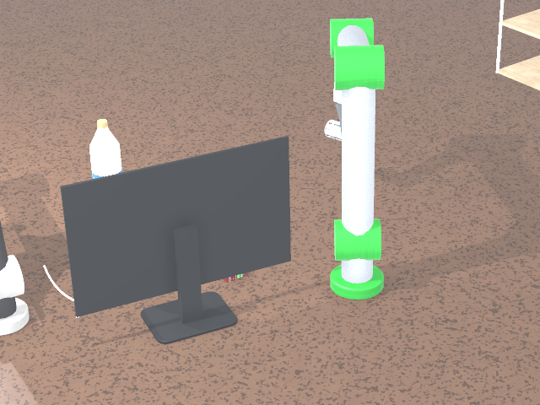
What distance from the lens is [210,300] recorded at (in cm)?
323.1

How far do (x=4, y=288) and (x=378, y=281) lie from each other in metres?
0.971

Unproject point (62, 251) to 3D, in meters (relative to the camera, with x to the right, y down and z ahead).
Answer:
(-0.594, 0.139, 3.494)

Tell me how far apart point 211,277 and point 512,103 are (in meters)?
1.636

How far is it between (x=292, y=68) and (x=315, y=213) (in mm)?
1132

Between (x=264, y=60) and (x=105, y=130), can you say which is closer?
(x=105, y=130)

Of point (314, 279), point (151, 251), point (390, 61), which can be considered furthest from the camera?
point (390, 61)

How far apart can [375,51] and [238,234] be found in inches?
22.89

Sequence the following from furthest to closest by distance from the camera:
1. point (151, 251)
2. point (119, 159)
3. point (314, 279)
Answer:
point (119, 159) → point (314, 279) → point (151, 251)

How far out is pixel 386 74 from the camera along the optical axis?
14.993 feet

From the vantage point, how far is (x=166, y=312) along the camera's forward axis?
3.186m

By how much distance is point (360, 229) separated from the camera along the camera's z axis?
10.387ft

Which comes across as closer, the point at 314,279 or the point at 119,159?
the point at 314,279

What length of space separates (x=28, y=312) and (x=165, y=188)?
1.757ft

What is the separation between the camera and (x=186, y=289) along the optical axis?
309.7cm

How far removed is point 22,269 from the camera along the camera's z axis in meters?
3.411

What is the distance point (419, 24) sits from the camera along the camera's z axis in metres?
5.020

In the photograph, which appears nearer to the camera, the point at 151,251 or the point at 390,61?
the point at 151,251

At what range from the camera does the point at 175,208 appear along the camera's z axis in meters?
3.009

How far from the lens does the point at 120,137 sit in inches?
163.12

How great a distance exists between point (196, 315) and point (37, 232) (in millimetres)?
695

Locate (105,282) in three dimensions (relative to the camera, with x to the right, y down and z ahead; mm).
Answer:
(-407, 197, 3014)

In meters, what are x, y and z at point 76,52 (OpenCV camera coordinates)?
(-0.766, -0.593, 4.839)
